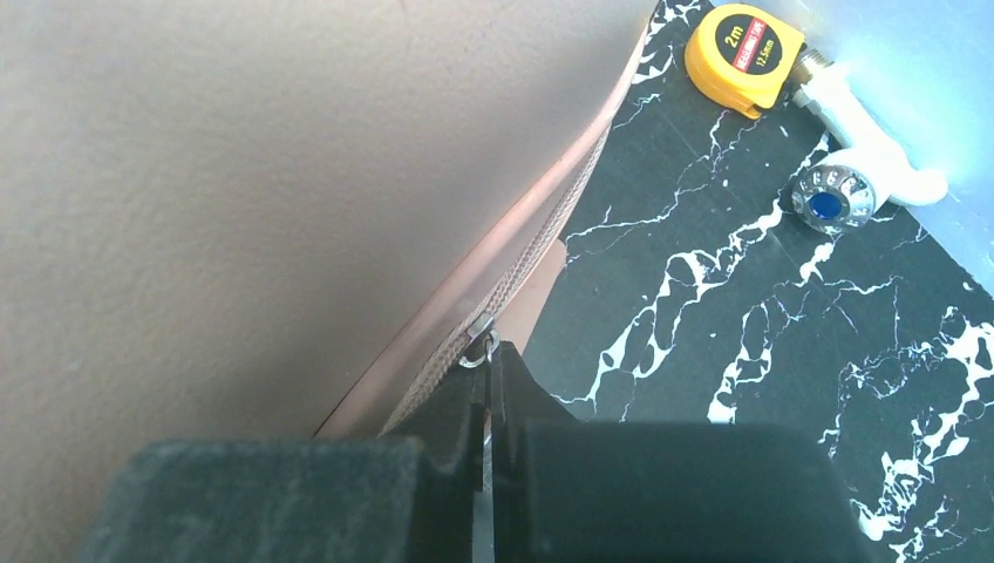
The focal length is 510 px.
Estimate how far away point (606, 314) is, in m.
0.249
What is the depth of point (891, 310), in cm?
27.1
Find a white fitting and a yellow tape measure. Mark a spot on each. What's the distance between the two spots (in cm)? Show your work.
White fitting: pixel (871, 153), depth ≈ 26.3 cm
Yellow tape measure: pixel (743, 47), depth ≈ 27.6 cm
Offset across the image ≈ 8.6 cm
Depth offset = 27.6 - 26.3 = 1.3 cm
Distance = √(offset across the image² + depth offset²) = √(8.6² + 1.3²) = 8.7 cm
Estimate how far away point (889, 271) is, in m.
0.277
